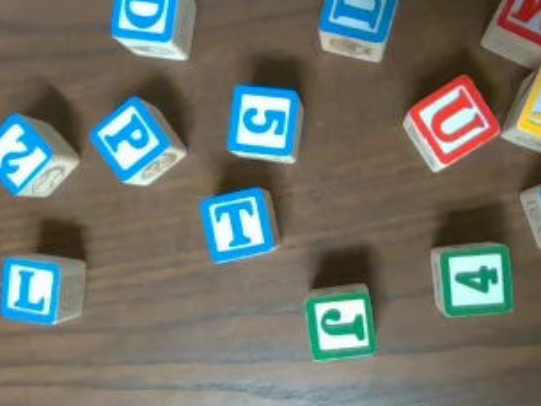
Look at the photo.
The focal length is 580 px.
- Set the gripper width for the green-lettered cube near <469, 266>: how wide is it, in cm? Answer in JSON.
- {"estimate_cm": 3.4}
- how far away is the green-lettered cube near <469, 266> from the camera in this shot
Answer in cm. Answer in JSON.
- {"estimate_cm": 25.6}
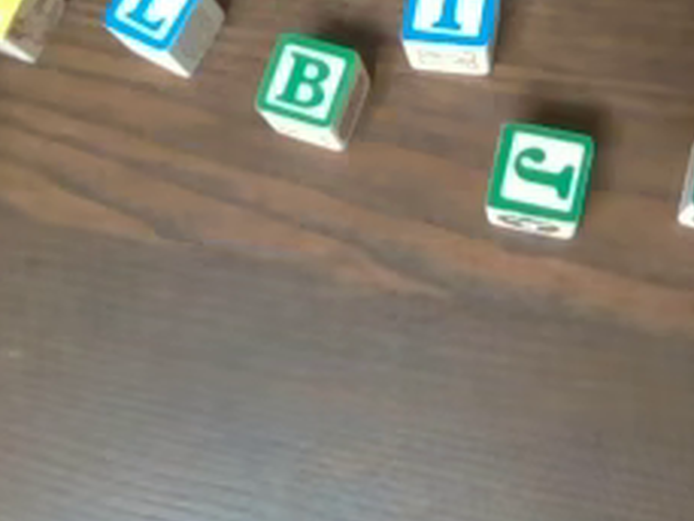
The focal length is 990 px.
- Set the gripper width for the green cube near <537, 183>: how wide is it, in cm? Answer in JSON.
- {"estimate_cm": 3.1}
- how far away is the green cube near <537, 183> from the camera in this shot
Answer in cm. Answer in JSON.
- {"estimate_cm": 31.9}
